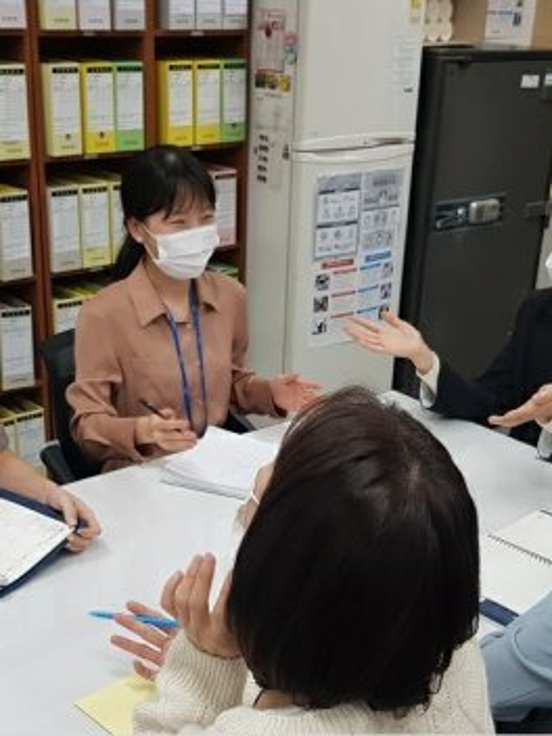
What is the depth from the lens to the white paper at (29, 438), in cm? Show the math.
Opposite edges: (32, 412), (34, 466)
True size across the line of sight ≈ 18.9 cm
Size in pixels = sqrt((34 - 32)^2 + (466 - 412)^2) = 54 px
Focal length ≈ 960 px
Distance = focal length * true size / size in pixels = 960 * 18.9 / 54 = 336.0 cm
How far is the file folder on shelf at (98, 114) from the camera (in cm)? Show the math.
Opposite edges: (96, 61), (100, 154)
True size across the line of sight ≈ 29.7 cm
Size in pixels = sqrt((100 - 96)^2 + (154 - 61)^2) = 93 px
Distance = focal length * true size / size in pixels = 960 * 29.7 / 93 = 306.6 cm
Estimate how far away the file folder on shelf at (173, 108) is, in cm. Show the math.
Opposite edges: (175, 60), (176, 145)
True size across the line of sight ≈ 28.7 cm
Size in pixels = sqrt((176 - 175)^2 + (145 - 60)^2) = 85 px
Distance = focal length * true size / size in pixels = 960 * 28.7 / 85 = 324.1 cm
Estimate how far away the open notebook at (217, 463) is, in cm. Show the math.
Opposite edges: (158, 461), (254, 481)
True size across the line of sight ≈ 19.3 cm
Size in pixels = sqrt((254 - 158)^2 + (481 - 461)^2) = 98 px
Distance = focal length * true size / size in pixels = 960 * 19.3 / 98 = 189.1 cm
